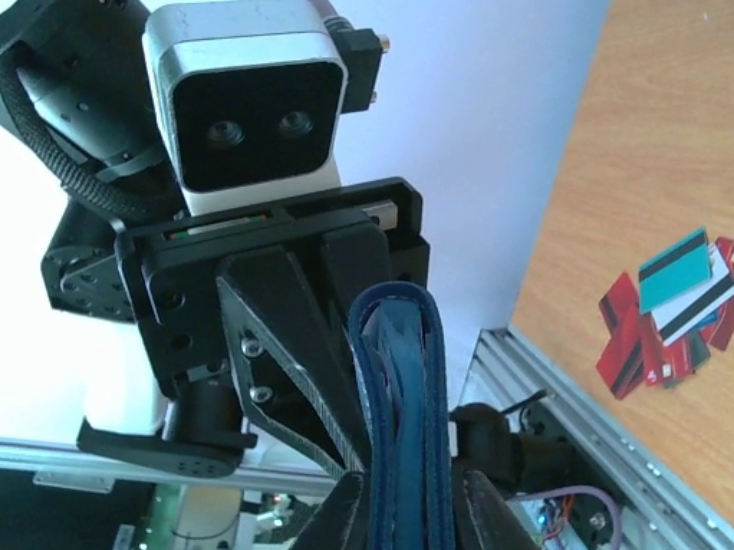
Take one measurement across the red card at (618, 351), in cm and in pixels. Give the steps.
Actual size: about 7.3 cm
Opposite edges: (617, 326), (621, 397)
Size in the image = sqrt((621 - 617)^2 + (397 - 326)^2) = 71 px
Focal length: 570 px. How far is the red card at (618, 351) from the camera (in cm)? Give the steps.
Depth = focal length * actual size / size in the image = 570 * 7.3 / 71 = 58.6 cm
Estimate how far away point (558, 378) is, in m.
0.674
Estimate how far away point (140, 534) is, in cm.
89.8
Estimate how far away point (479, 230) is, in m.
0.845
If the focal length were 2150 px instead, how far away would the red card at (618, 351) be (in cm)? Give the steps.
Depth = focal length * actual size / size in the image = 2150 * 7.3 / 71 = 221.1 cm
